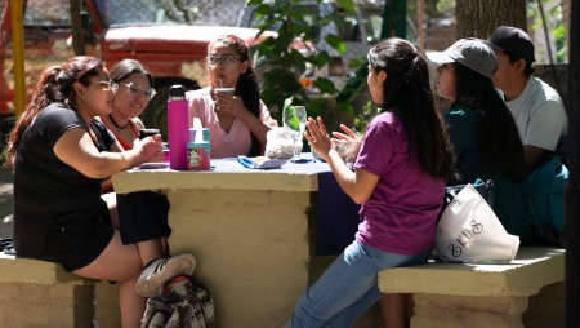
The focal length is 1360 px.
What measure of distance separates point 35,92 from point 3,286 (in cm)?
85

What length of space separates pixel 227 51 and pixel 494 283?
229 centimetres

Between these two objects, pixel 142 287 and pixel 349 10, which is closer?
pixel 142 287

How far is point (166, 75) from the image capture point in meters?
12.7

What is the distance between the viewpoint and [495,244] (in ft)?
16.6

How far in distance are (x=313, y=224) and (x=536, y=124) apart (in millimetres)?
1117

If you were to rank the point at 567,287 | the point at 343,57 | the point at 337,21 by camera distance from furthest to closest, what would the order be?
the point at 343,57, the point at 337,21, the point at 567,287

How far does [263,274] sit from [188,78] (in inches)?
289

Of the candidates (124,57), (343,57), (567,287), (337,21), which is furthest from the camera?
(343,57)

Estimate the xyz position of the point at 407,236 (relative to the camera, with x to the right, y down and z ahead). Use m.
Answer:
(0.44, 0.27, 5.08)

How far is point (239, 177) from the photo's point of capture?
5.27m

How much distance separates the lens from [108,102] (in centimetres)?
568

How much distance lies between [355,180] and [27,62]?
8960 millimetres

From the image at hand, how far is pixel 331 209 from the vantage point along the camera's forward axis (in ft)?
18.1

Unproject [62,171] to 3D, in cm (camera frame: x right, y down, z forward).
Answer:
(-92, 3, 546)

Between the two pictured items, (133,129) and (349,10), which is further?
(349,10)

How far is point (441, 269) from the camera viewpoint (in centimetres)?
499

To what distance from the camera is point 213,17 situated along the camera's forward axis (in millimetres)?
22426

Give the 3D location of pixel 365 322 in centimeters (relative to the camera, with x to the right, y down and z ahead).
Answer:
(32, 67, 577)

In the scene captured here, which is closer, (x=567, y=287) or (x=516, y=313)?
(x=567, y=287)

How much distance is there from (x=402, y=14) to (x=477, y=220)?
554 cm

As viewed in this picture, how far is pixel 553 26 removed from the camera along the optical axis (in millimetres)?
18712

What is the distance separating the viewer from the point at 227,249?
5.51 m
